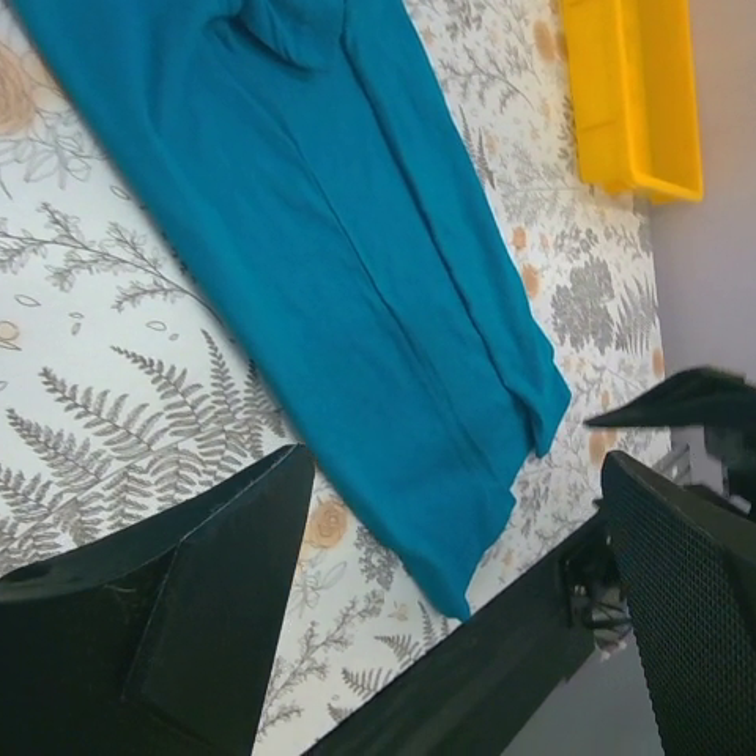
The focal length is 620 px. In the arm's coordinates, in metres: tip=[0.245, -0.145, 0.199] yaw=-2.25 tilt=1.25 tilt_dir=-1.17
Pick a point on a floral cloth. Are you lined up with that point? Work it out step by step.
Floral cloth: at (114, 400)
Spot straight below the gripper: (96, 455)
Error right in the image ≈ 0.005 m
Error up in the image ≈ 0.024 m
Image right, in the arm's axes = (cos(yaw), sin(yaw)) = (cos(-2.25), sin(-2.25)) = (-0.628, -0.778)
Image up, in the arm's axes = (-sin(yaw), cos(yaw)) = (0.778, -0.628)
Move = error right · image right + error up · image up = 0.005 · (-0.628, -0.778) + 0.024 · (0.778, -0.628) = (0.016, -0.019) m
New position = tip + move = (0.245, -0.145) + (0.016, -0.019) = (0.261, -0.164) m
Distance to move = √(0.016² + (-0.019)²) = 0.025 m
Lined up (within 0.02 m)? 0.025 ≥ 0.02, so no
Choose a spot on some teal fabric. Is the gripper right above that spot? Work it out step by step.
Teal fabric: at (282, 133)
Spot straight below the gripper: (96, 455)
Error right in the image ≈ 0.074 m
Error up in the image ≈ 0.170 m
Image right, in the arm's axes = (cos(yaw), sin(yaw)) = (cos(-2.25), sin(-2.25)) = (-0.628, -0.778)
Image up, in the arm's axes = (-sin(yaw), cos(yaw)) = (0.778, -0.628)
Move = error right · image right + error up · image up = 0.074 · (-0.628, -0.778) + 0.170 · (0.778, -0.628) = (0.086, -0.164) m
New position = tip + move = (0.245, -0.145) + (0.086, -0.164) = (0.331, -0.309) m
Distance to move = √(0.086² + (-0.164)²) = 0.185 m
Lined up (within 0.02 m)? 0.185 ≥ 0.02, so no
